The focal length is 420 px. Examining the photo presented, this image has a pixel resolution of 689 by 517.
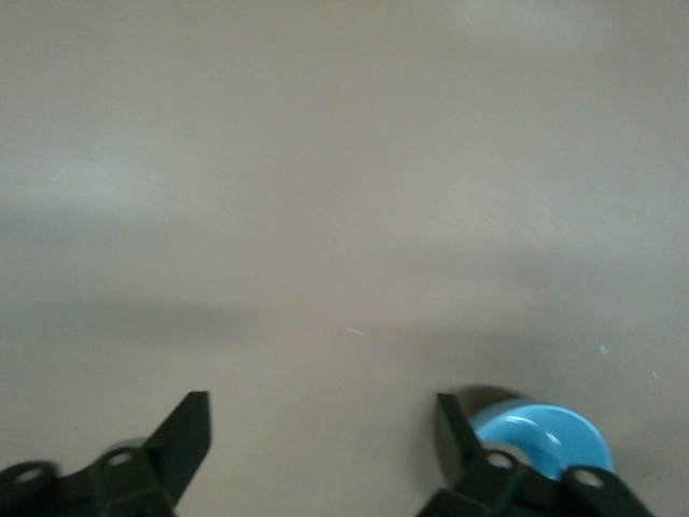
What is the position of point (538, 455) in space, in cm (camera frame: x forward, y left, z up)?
(35.2, -16.2, -16.3)

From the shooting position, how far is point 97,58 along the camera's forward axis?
32.2 centimetres

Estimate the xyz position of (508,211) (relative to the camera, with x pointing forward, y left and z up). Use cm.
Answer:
(35.8, -13.8, 4.4)

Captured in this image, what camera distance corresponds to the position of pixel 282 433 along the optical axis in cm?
36.2

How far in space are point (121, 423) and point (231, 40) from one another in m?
0.33

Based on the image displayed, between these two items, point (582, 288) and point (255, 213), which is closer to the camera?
point (255, 213)

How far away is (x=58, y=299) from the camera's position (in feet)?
1.10

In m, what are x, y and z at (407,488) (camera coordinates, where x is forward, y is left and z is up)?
(0.376, -0.054, -0.204)

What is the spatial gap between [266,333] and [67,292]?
16.4 centimetres

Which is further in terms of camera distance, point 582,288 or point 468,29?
point 582,288

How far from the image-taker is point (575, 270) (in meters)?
0.37

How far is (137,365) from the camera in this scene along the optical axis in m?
0.35

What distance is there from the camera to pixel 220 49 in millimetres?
329

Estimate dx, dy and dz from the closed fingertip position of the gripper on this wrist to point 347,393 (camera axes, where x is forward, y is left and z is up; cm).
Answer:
(19.9, -1.0, -5.1)

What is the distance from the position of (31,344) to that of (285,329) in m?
0.21

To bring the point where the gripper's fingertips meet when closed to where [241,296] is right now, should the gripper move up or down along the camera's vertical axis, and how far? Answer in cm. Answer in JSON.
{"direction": "up", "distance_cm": 3.4}

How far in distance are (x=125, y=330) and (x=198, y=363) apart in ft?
0.21

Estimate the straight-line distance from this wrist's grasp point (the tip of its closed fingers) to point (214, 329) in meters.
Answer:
0.21

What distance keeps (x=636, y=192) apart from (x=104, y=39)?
0.46m

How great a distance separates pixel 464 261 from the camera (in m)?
0.36

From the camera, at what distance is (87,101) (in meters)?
0.33

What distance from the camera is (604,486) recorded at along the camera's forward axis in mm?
95

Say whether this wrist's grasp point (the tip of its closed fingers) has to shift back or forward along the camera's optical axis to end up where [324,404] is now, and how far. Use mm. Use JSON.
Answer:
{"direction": "forward", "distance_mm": 198}

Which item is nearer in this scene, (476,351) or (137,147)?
(137,147)

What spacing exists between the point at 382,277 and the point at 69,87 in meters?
0.29
